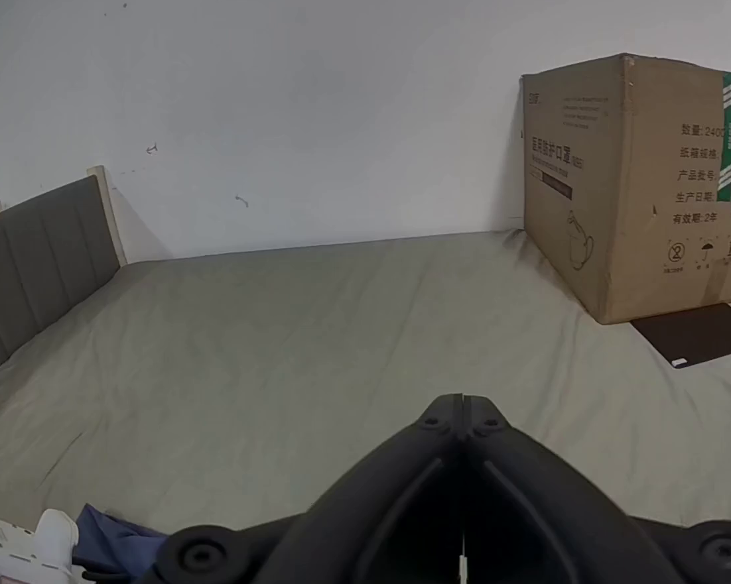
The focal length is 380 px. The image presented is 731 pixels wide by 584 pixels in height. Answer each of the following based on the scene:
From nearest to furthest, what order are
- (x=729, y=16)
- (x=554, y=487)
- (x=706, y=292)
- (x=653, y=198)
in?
(x=554, y=487), (x=653, y=198), (x=706, y=292), (x=729, y=16)

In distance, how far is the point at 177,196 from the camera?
123.9 cm

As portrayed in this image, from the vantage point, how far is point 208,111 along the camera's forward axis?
1.10 metres

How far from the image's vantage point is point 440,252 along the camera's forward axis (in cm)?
103.4

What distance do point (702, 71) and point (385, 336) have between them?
0.76 m

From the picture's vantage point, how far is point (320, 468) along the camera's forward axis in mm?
459

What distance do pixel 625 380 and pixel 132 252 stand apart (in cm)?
162.2

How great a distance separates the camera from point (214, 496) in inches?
16.96

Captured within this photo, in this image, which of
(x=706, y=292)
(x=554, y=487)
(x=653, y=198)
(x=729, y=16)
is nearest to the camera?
(x=554, y=487)

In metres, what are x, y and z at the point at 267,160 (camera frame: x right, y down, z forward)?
(-0.328, -0.407, 1.151)

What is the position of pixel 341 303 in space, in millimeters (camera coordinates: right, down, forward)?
(-53, 27, 846)

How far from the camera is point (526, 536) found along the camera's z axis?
6.2 centimetres

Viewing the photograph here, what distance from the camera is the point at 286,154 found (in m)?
1.14

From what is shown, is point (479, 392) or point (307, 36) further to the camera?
point (307, 36)

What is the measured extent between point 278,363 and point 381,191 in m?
0.69

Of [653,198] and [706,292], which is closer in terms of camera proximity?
[653,198]

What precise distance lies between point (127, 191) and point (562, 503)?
1.58m

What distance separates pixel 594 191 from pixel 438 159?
58.3 cm

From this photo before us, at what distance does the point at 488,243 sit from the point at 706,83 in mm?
734

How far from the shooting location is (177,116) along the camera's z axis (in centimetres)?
111.3

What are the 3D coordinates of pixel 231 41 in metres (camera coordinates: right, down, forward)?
(-0.471, -0.751, 0.985)

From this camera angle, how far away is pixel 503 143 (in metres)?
1.04

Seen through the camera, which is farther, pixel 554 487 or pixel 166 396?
pixel 166 396
